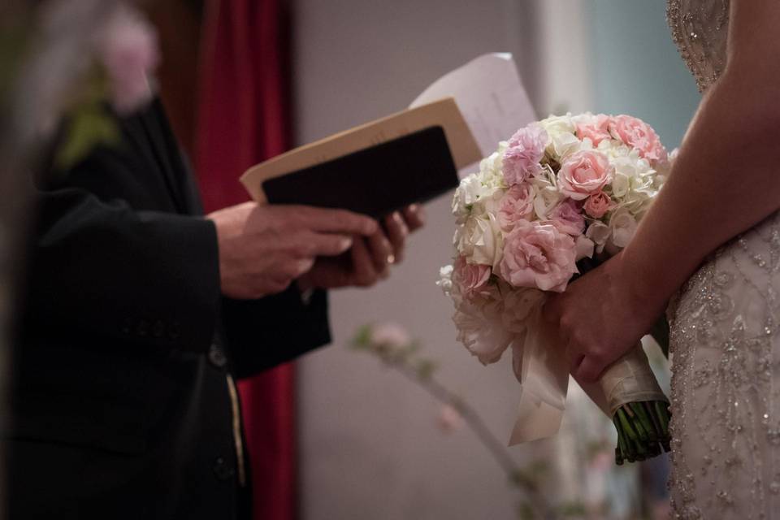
Q1. Any idea how wide the bridal bouquet is? Give it in m. Number only.
A1. 0.20

Q2. Find the distance between the bridal bouquet and the camera. Give it in m. Number only.
A2. 1.27

